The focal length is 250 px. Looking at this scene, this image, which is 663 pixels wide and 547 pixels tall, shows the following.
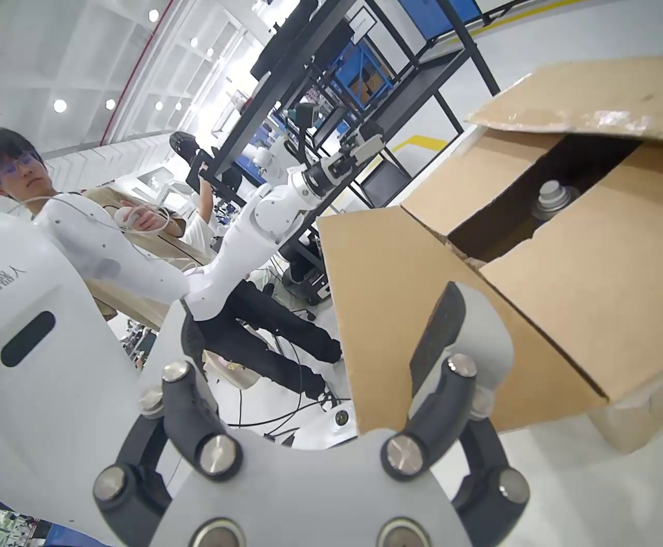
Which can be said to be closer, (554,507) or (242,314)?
(554,507)

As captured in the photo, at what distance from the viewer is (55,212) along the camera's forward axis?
1.236 feet

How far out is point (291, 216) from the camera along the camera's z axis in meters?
0.49

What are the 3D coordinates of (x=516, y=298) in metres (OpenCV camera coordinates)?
(0.129, 0.015, 0.166)

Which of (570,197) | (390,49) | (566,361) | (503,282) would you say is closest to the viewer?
(566,361)

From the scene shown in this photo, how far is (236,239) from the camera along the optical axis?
0.52 m

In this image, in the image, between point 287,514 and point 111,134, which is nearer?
point 287,514

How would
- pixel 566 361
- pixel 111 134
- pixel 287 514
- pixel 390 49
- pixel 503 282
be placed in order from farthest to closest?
pixel 111 134
pixel 390 49
pixel 503 282
pixel 566 361
pixel 287 514

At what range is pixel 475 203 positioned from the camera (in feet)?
0.78

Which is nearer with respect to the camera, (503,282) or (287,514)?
(287,514)

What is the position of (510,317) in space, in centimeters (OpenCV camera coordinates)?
(11.9, 2.7, 16.0)

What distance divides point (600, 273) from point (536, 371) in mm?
71

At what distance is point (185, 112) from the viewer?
181.78 inches

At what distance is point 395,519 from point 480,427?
0.04m

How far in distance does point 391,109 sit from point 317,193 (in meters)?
0.54

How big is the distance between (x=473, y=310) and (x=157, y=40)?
5.67m

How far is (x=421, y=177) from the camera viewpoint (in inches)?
25.93

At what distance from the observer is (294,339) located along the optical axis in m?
1.18

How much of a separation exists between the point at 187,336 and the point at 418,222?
26.7 centimetres

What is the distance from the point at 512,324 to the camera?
0.15m

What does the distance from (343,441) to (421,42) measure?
12.066 ft

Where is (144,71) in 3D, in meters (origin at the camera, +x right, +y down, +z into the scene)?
(-2.949, -3.298, 3.648)

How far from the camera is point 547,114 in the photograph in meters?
0.21
